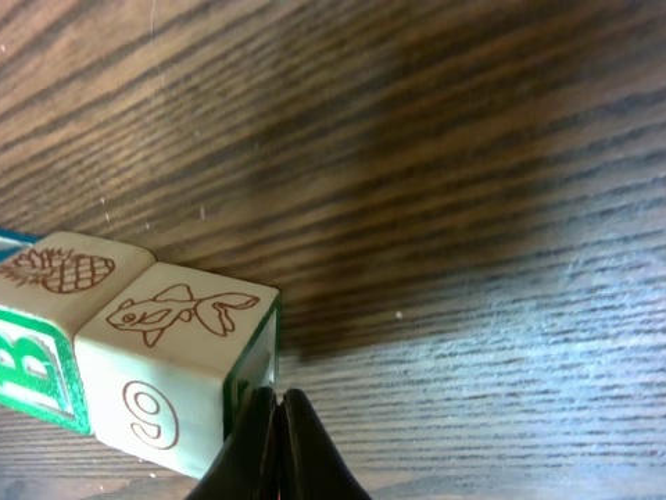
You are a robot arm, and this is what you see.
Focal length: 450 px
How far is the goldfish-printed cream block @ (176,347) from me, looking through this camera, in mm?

81

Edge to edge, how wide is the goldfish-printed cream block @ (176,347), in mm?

35

